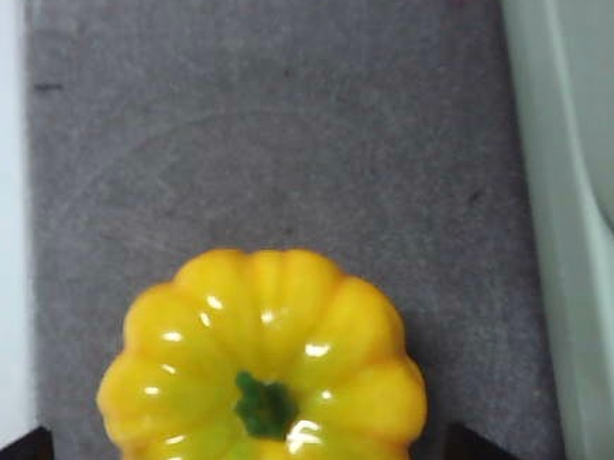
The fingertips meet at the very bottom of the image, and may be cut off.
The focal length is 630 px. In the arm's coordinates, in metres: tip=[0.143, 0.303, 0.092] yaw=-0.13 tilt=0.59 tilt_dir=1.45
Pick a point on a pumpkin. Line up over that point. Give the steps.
Pumpkin: pixel (264, 407)
Going straight down, the gripper lands at: (253, 446)
Error right in the image ~ 0.003 m
Error up in the image ~ 0.007 m
Image right, in the arm's axes = (cos(yaw), sin(yaw)) = (cos(-0.13), sin(-0.13)) = (0.992, -0.130)
Image up, in the arm's axes = (-sin(yaw), cos(yaw)) = (0.130, 0.992)
Move = error right * image right + error up * image up = 0.003 * (0.992, -0.130) + 0.007 * (0.130, 0.992) = (0.004, 0.007) m
Target = tip + move = (0.143, 0.303) + (0.004, 0.007) = (0.147, 0.310) m
Distance to move = sqrt(0.004**2 + 0.007**2) = 0.008 m
Lined up already (within 0.02 m)? 0.008 < 0.02, so yes
